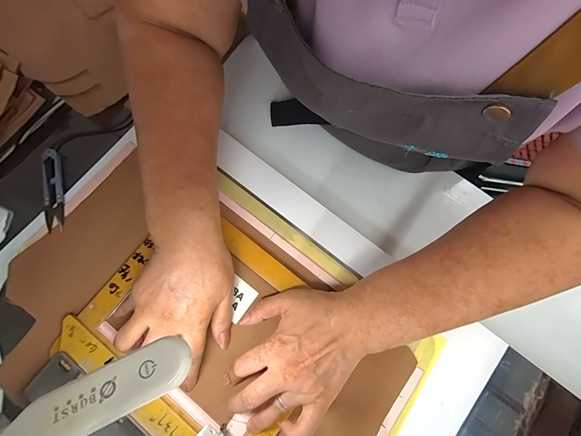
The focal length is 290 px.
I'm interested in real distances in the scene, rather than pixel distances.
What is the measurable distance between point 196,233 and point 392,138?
7.63 inches

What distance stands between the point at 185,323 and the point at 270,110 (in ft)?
0.936

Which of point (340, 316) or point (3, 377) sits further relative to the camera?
point (3, 377)

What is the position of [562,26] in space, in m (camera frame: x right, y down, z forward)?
(0.133, -0.094, 0.140)

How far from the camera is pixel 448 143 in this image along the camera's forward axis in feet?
0.704

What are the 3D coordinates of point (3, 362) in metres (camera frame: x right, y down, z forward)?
(-0.302, 0.152, 0.300)

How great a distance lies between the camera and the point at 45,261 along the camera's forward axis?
0.319 meters

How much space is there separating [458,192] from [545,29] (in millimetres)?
241

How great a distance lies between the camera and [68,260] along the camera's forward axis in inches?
12.68

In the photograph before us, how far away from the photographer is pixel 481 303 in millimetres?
229

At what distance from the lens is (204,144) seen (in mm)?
282

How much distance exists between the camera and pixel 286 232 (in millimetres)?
337

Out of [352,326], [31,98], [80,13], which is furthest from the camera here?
[80,13]

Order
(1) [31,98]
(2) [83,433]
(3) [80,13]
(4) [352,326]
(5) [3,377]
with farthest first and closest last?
(3) [80,13] → (1) [31,98] → (5) [3,377] → (4) [352,326] → (2) [83,433]

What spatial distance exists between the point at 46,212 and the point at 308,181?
0.317m

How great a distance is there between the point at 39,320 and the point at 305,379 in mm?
292

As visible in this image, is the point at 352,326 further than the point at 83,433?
Yes

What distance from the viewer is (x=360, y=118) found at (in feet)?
0.761

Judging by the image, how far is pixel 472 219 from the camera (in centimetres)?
25.9

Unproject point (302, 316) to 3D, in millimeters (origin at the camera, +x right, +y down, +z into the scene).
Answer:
(12, 95, 275)

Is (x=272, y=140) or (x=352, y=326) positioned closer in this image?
(x=352, y=326)

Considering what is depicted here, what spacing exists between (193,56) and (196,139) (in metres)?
0.077

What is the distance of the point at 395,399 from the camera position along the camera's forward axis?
294 mm
